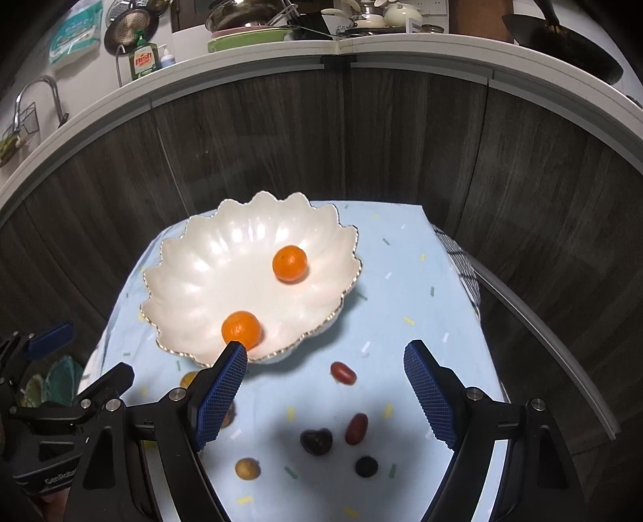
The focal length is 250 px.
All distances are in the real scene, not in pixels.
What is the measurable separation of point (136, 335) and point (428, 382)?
37.2 cm

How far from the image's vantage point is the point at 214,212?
1.565 feet

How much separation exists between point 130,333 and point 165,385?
0.119m

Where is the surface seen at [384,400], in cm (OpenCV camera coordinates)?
(5.9, 12.4, 22.1)

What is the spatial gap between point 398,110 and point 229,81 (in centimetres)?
34.7

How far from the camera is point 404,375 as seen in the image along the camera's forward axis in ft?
0.775

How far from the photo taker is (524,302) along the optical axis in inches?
12.86

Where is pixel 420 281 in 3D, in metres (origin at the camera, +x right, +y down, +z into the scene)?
(0.129, 0.006, 0.319)

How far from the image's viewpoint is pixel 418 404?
0.212 meters

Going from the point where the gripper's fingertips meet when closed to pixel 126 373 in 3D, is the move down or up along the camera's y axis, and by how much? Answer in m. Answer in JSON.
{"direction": "down", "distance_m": 0.025}

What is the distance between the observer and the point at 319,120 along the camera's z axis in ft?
1.727

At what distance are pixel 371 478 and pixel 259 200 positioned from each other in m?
0.396

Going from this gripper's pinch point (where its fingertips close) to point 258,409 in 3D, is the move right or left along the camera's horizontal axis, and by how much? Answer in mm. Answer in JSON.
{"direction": "left", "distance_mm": 70}

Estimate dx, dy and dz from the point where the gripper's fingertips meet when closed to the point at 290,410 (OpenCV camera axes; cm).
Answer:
(-3.6, 9.8, 9.2)

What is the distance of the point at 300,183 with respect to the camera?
62.7cm

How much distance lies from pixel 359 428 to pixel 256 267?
256 millimetres

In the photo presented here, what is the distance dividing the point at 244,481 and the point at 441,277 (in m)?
0.342

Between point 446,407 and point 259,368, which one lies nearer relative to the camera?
point 446,407

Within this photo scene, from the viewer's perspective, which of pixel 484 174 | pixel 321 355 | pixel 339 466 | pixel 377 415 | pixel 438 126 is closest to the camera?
pixel 339 466

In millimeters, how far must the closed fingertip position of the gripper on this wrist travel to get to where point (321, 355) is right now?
142

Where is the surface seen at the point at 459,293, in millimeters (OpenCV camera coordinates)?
(177, 23, 293)

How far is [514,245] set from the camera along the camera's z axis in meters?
0.314

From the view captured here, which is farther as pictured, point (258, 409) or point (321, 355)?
point (321, 355)

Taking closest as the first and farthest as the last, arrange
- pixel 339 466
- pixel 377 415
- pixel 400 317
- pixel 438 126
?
pixel 339 466 < pixel 377 415 < pixel 400 317 < pixel 438 126

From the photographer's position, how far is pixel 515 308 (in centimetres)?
34.8

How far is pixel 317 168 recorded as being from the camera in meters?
0.620
